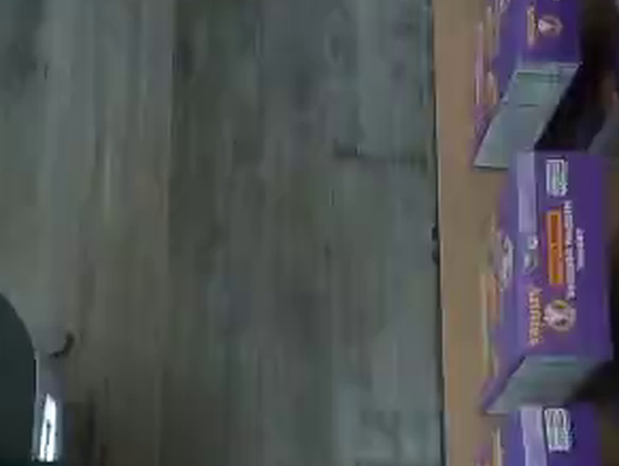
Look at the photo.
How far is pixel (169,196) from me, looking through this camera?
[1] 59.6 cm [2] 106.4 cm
[2] 106.4 cm
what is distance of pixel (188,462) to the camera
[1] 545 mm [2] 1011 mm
[2] 1011 mm
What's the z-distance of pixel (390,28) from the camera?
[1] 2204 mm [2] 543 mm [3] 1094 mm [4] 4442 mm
[3] 1094 mm
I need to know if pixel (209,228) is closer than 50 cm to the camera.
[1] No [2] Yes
[1] No
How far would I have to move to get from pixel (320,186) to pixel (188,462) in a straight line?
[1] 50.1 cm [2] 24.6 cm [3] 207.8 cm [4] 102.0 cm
[2] 24.6 cm
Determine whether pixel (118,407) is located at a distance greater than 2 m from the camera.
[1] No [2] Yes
[1] No
